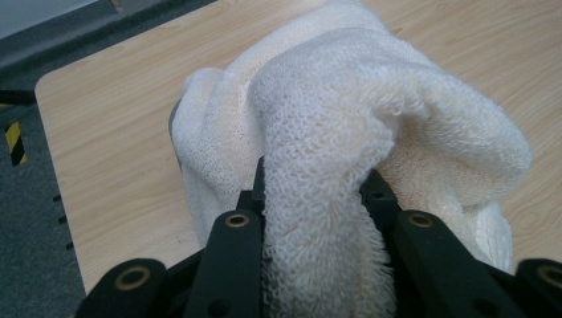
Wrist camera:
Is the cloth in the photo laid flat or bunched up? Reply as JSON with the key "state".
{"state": "bunched up"}
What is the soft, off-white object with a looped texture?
A towel
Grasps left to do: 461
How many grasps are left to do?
461 grasps
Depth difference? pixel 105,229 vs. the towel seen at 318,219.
about 0.246 metres
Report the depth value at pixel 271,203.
about 0.079 metres
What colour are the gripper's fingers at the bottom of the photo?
The gripper's fingers are black.
